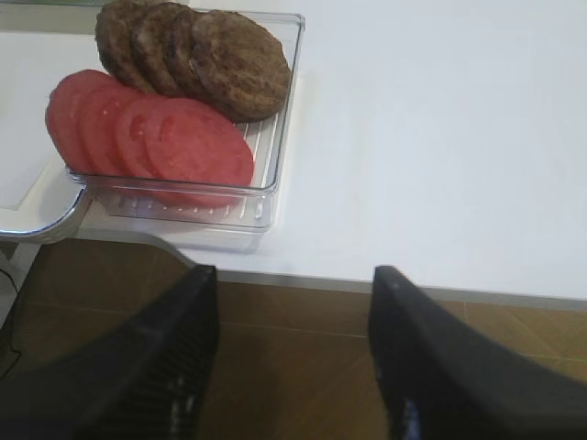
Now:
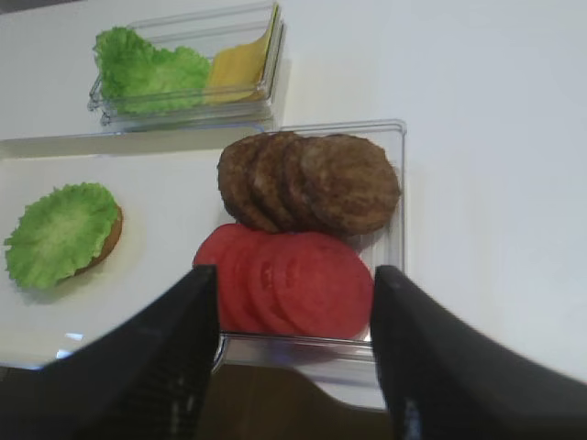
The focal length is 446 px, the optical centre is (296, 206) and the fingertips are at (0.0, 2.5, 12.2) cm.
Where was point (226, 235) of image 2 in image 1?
[96, 80]
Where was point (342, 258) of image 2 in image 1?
[224, 133]
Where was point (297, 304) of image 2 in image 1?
[168, 159]
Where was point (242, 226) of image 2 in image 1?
[116, 81]
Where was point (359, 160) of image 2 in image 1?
[254, 45]
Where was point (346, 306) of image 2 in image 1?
[222, 176]
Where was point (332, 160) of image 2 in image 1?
[226, 34]
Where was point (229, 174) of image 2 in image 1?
[110, 24]
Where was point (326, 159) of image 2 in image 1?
[219, 30]
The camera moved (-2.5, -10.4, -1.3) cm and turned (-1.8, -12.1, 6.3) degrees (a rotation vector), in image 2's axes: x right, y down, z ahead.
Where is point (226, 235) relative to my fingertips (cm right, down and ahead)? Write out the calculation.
Same point in image 1: (96, 80)
Lens distortion: small
Corrected for the turn = (96, 80) rotated by (1.8, 12.1, -6.3) degrees = (187, 91)
Shift in y = 91 - 235 = -144 px
Pixels from centre = 91 - 206 = -115 px
Depth = (focal length · move down - pixels from centre · move ahead) / shift = (446 · (-10.4) - (-115) · (-1.3)) / (-144) = (-4638.4 - 149.5) / (-144) = -4787.9 / (-144) = 33.2 cm
Right of the camera = (x - centre x) · depth / focal length = (226 - 296) · 33.2 / 446 = -5.2 cm
Down from the camera = (y - centre y) · depth / focal length = (235 - 206) · 33.2 / 446 = 2.2 cm
From the fingertips = (right, down, depth) - fingertips = (-5.2, 2.2, 33.2) - (0.0, 2.5, 12.2) = (-5.2, -0.3, 21.0) cm
Would the fingertips close on that exact spot? no
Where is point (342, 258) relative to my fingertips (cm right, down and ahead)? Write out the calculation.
Same point in image 1: (224, 133)
Lens distortion: small
Corrected for the turn = (224, 133) rotated by (1.8, 12.1, -6.3) degrees = (310, 123)
Shift in y = 123 - 258 = -135 px
Pixels from centre = 123 - 206 = -83 px
Depth = (focal length · move down - pixels from centre · move ahead) / shift = (446 · (-10.4) - (-83) · (-1.3)) / (-135) = (-4638.4 - 107.9) / (-135) = -4746.3 / (-135) = 35.2 cm
Right of the camera = (x - centre x) · depth / focal length = (342 - 296) · 35.2 / 446 = 3.6 cm
Down from the camera = (y - centre y) · depth / focal length = (258 - 206) · 35.2 / 446 = 4.1 cm
From the fingertips = (right, down, depth) - fingertips = (3.6, 4.1, 35.2) - (0.0, 2.5, 12.2) = (3.6, 1.6, 23.0) cm
Would the fingertips close on that exact spot? no
